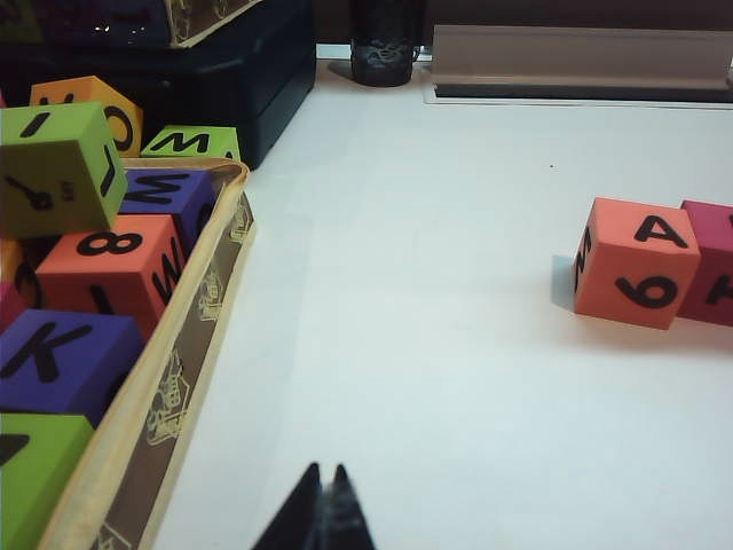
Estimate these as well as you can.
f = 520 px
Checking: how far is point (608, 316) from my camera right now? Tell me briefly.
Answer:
Point (608, 316) lies at roughly 30.1 centimeters from the camera.
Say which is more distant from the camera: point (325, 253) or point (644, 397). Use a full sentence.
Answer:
Of point (325, 253) and point (644, 397), the more distant from the viewpoint is point (325, 253).
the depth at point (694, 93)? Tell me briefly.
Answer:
The depth at point (694, 93) is 61.2 centimeters.
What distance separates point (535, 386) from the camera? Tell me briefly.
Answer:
The camera sees point (535, 386) at a depth of 26.2 centimeters.
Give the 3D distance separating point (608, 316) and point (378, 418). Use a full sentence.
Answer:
The segment joining point (608, 316) and point (378, 418) has a length of 15.0 centimeters.
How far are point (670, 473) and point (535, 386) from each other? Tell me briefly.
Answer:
The 3D distance between point (670, 473) and point (535, 386) comes to 6.7 centimeters.
